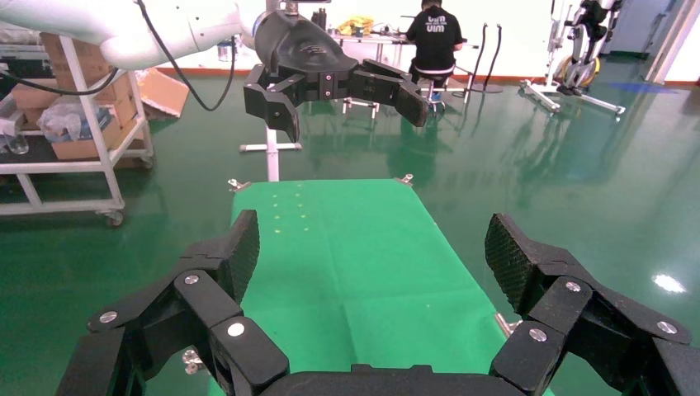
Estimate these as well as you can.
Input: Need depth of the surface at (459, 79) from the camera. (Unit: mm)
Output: The depth is 4756 millimeters.
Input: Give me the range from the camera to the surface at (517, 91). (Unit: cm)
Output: Somewhere near 471.2 centimeters.
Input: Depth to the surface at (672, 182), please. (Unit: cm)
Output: About 280.6 centimeters from the camera.
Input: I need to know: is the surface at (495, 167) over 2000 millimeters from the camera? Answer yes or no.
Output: Yes.
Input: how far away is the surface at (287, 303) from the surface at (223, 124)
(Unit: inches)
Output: It comes to 108.2 inches.
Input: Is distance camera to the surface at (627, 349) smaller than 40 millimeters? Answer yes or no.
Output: No.
